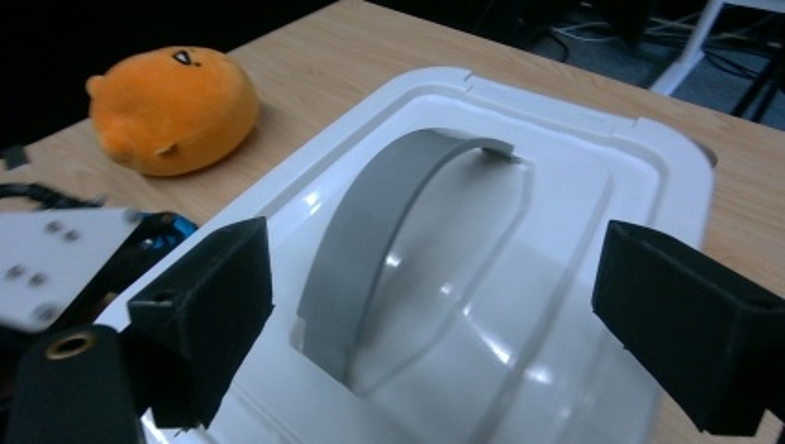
the plush at pixel [173, 111] how wide
Answer in cm. Number only.
14.0
Estimate the distance between the camera and the handle at pixel [361, 234]. Answer in cm. Number only.
12.5
In the actual world, the plush at pixel [173, 111] is how far from the handle at pixel [361, 234] (cm)? Number only.
29.6
